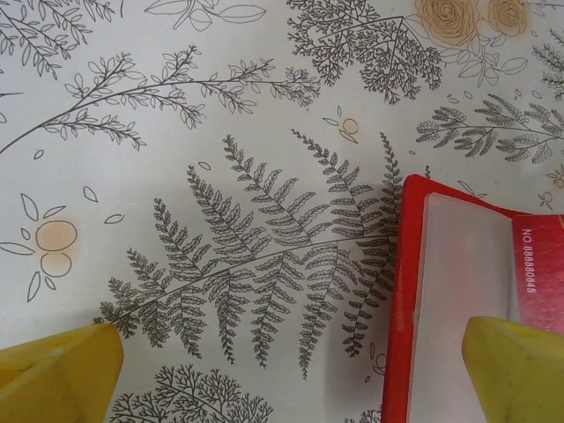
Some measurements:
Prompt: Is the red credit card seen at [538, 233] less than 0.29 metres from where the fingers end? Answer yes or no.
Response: Yes.

